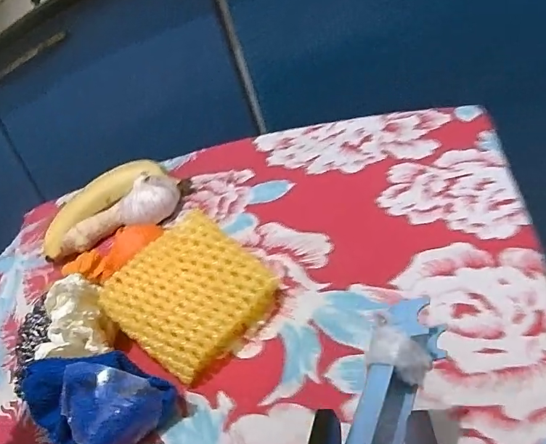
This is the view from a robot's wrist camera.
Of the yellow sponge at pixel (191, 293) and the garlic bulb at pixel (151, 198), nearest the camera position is the yellow sponge.
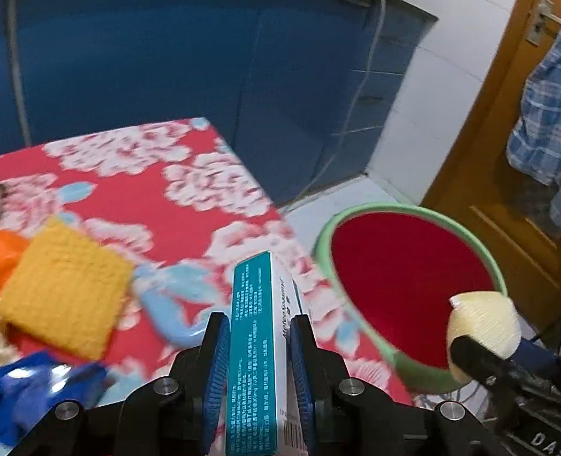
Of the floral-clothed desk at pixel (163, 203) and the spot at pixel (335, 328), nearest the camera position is the spot at pixel (335, 328).
